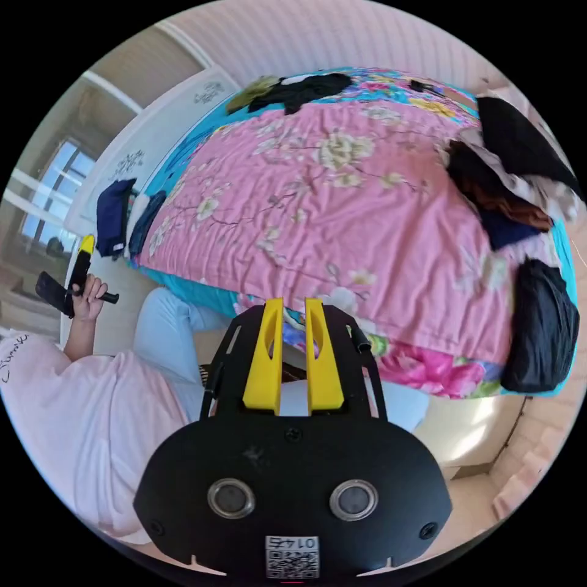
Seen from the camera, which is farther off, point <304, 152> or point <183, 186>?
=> point <183, 186>
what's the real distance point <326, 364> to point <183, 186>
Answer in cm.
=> 95.6
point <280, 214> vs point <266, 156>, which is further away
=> point <266, 156>
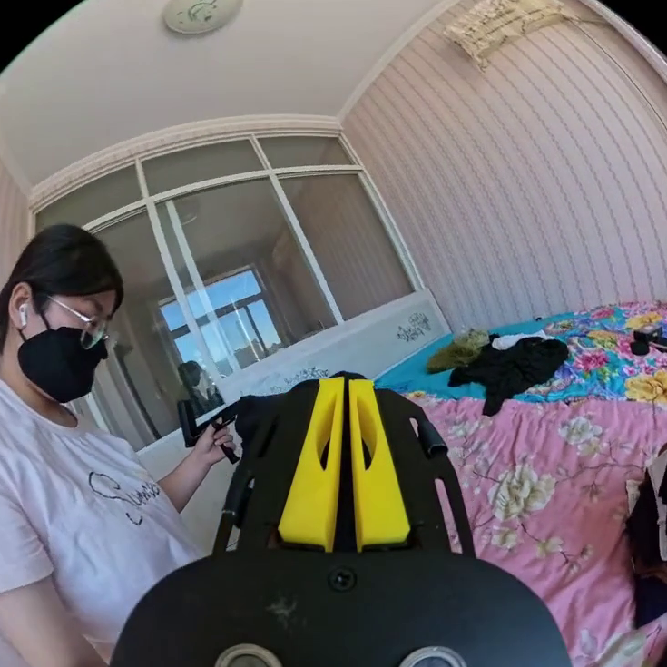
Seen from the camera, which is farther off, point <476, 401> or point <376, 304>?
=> point <376, 304>
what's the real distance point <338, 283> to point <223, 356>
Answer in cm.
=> 116.2
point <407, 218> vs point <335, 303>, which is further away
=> point <407, 218>
